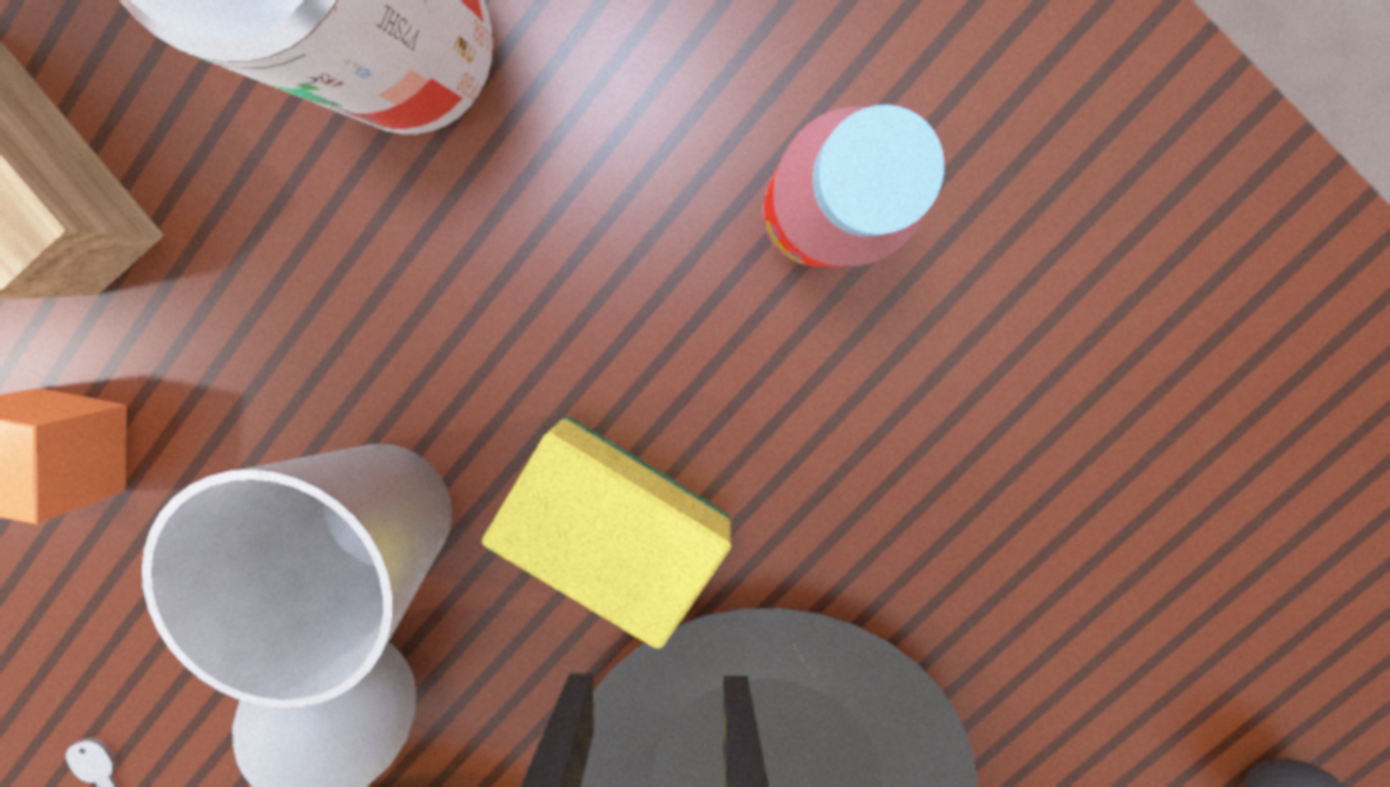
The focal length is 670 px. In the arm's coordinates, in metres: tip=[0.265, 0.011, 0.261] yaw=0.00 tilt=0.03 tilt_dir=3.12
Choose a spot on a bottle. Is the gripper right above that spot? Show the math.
Bottle: at (853, 186)
Spot straight below the gripper: (695, 472)
Gap right in the image ~ 0.044 m
Gap up in the image ~ 0.113 m
Image right, in the arm's axes = (cos(yaw), sin(yaw)) = (cos(0.00), sin(0.00)) = (1.000, 0.000)
Image up, in the arm's axes = (-sin(yaw), cos(yaw)) = (0.000, 1.000)
Move = gap right * image right + gap up * image up = 0.044 * (1.000, 0.000) + 0.113 * (0.000, 1.000) = (0.044, 0.113) m
Target = tip + move = (0.265, 0.011) + (0.044, 0.113) = (0.309, 0.124) m
Distance to move = sqrt(0.044**2 + 0.113**2) = 0.121 m
Lined up (within 0.02 m)? 0.121 >= 0.02, so no
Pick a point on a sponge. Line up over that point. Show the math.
Sponge: at (610, 532)
Spot straight below the gripper: (695, 472)
Gap right in the image ~ -0.033 m
Gap up in the image ~ -0.016 m
Image right, in the arm's axes = (cos(yaw), sin(yaw)) = (cos(0.00), sin(0.00)) = (1.000, 0.000)
Image up, in the arm's axes = (-sin(yaw), cos(yaw)) = (0.000, 1.000)
Move = gap right * image right + gap up * image up = -0.033 * (1.000, 0.000) + (-0.016) * (0.000, 1.000) = (-0.033, -0.016) m
Target = tip + move = (0.265, 0.011) + (-0.033, -0.016) = (0.232, -0.005) m
Distance to move = sqrt((-0.033)**2 + (-0.016)**2) = 0.037 m
Lined up before moving (within 0.02 m)? 0.037 >= 0.02, so no
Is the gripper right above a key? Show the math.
Key: at (92, 761)
Spot straight below the gripper: (695, 472)
Gap right in the image ~ -0.314 m
Gap up in the image ~ -0.164 m
Image right, in the arm's axes = (cos(yaw), sin(yaw)) = (cos(0.00), sin(0.00)) = (1.000, 0.000)
Image up, in the arm's axes = (-sin(yaw), cos(yaw)) = (0.000, 1.000)
Move = gap right * image right + gap up * image up = -0.314 * (1.000, 0.000) + (-0.164) * (0.000, 1.000) = (-0.314, -0.164) m
Target = tip + move = (0.265, 0.011) + (-0.314, -0.164) = (-0.049, -0.153) m
Distance to move = sqrt((-0.314)**2 + (-0.164)**2) = 0.354 m
Lined up (within 0.02 m)? 0.354 >= 0.02, so no
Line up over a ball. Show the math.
Ball: at (330, 732)
Spot straight below the gripper: (695, 472)
Gap right in the image ~ -0.143 m
Gap up in the image ~ -0.092 m
Image right, in the arm's axes = (cos(yaw), sin(yaw)) = (cos(0.00), sin(0.00)) = (1.000, 0.000)
Image up, in the arm's axes = (-sin(yaw), cos(yaw)) = (0.000, 1.000)
Move = gap right * image right + gap up * image up = -0.143 * (1.000, 0.000) + (-0.092) * (0.000, 1.000) = (-0.143, -0.092) m
Target = tip + move = (0.265, 0.011) + (-0.143, -0.092) = (0.122, -0.081) m
Distance to move = sqrt((-0.143)**2 + (-0.092)**2) = 0.170 m
Lined up before moving (within 0.02 m)? 0.170 >= 0.02, so no
